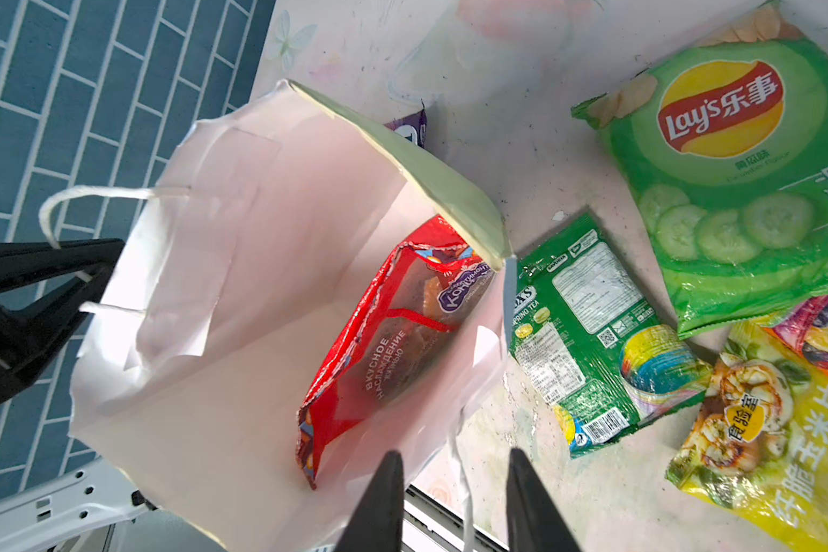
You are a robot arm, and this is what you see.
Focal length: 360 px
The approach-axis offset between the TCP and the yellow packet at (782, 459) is 10.3 cm.
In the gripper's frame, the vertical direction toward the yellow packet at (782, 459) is down.
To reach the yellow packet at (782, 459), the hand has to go right.
